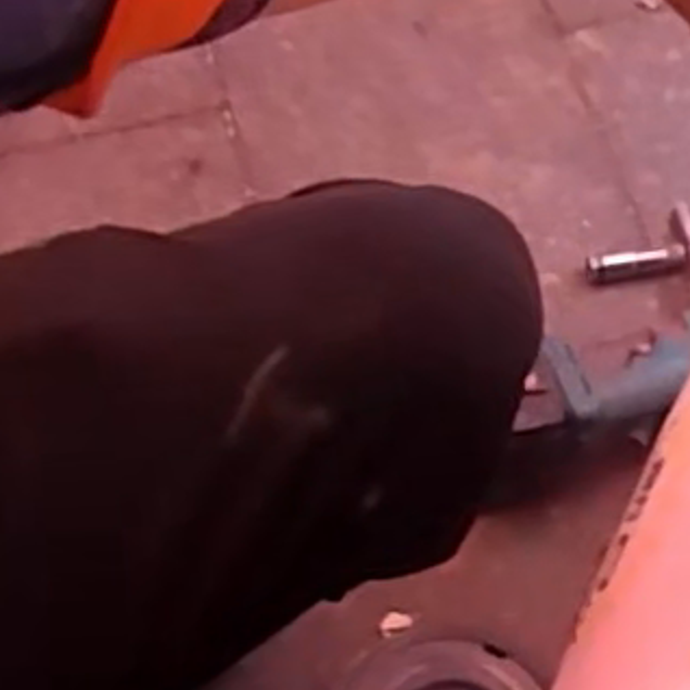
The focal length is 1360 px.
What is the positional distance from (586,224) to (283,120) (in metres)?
0.281

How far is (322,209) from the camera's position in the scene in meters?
0.582

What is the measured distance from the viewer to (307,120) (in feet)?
3.897

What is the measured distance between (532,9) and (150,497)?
818 mm

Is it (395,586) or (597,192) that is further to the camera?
(597,192)

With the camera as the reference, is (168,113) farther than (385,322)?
Yes

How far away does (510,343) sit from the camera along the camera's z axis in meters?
0.541

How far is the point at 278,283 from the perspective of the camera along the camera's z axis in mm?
550

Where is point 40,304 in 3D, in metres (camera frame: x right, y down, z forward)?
(-0.127, -0.017, 0.571)

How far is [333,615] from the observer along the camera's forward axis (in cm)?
99.2

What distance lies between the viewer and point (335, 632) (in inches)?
38.58

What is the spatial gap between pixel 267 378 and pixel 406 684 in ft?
1.539

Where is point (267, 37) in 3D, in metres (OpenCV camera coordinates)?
(-0.068, -0.271, 1.197)

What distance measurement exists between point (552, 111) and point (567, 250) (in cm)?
14.4

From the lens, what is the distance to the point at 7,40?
222mm

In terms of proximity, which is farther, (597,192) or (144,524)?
(597,192)

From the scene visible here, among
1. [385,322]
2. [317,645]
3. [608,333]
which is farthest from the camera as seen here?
[608,333]

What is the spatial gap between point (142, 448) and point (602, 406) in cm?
50.7

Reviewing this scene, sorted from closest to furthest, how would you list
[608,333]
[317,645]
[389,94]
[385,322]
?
1. [385,322]
2. [317,645]
3. [608,333]
4. [389,94]

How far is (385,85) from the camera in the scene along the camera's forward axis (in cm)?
120.0

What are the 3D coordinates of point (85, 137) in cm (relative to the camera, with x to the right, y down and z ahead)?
(-22.5, -18.0, 118.4)

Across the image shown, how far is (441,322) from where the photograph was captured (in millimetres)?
538

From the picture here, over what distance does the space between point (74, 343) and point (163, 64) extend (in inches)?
26.81
